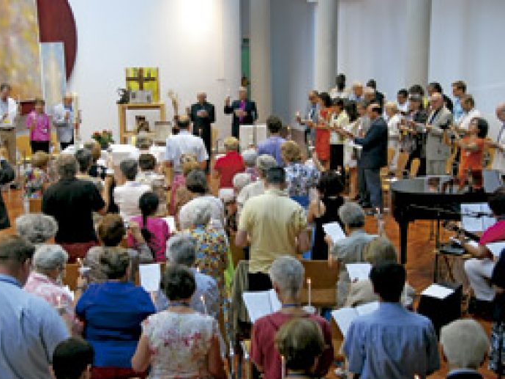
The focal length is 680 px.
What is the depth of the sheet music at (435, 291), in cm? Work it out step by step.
Opposite edges: (420, 294), (454, 290)
True size ≈ 26.7 cm
Size in pixels = √((454 − 420)² + (294 − 290)²) = 34 px
Depth = focal length × true size ÷ size in pixels = 680 × 26.7 ÷ 34 = 534.0 cm
